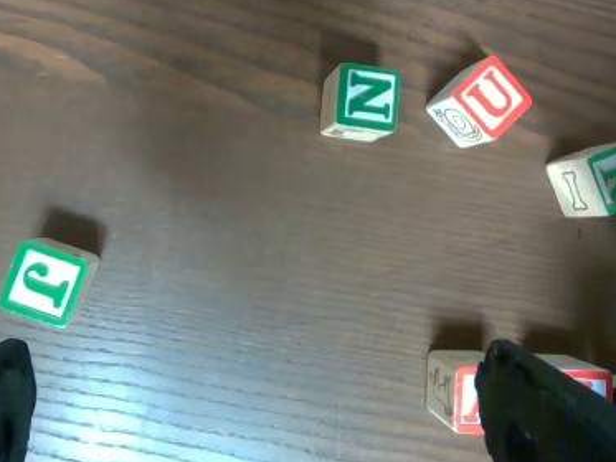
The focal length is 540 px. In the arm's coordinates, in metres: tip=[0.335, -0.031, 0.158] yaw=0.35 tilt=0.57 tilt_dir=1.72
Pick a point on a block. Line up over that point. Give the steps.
Block: pixel (52, 271)
Spot straight below the gripper: (203, 285)
Error right in the picture ≈ -0.065 m
Error up in the picture ≈ 0.008 m
Picture right, in the arm's axes = (cos(yaw), sin(yaw)) = (cos(0.35), sin(0.35)) = (0.939, 0.343)
Picture up, in the arm's axes = (-sin(yaw), cos(yaw)) = (-0.343, 0.939)
Move = error right * picture right + error up * picture up = -0.065 * (0.939, 0.343) + 0.008 * (-0.343, 0.939) = (-0.064, -0.015) m
New position = tip + move = (0.335, -0.031) + (-0.064, -0.015) = (0.271, -0.046) m
Distance to move = sqrt((-0.064)^2 + (-0.015)^2) = 0.066 m
Already lined up (within 0.02 m)? 0.066 >= 0.02, so no
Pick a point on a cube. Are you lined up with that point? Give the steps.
Cube: pixel (598, 179)
Spot straight below the gripper: (203, 285)
Error right in the picture ≈ 0.184 m
Error up in the picture ≈ 0.053 m
Picture right, in the arm's axes = (cos(yaw), sin(yaw)) = (cos(0.35), sin(0.35)) = (0.939, 0.343)
Picture up, in the arm's axes = (-sin(yaw), cos(yaw)) = (-0.343, 0.939)
Move = error right * picture right + error up * picture up = 0.184 * (0.939, 0.343) + 0.053 * (-0.343, 0.939) = (0.155, 0.113) m
New position = tip + move = (0.335, -0.031) + (0.155, 0.113) = (0.490, 0.082) m
Distance to move = sqrt(0.155^2 + 0.113^2) = 0.192 m
Lined up (within 0.02 m)? 0.192 >= 0.02, so no
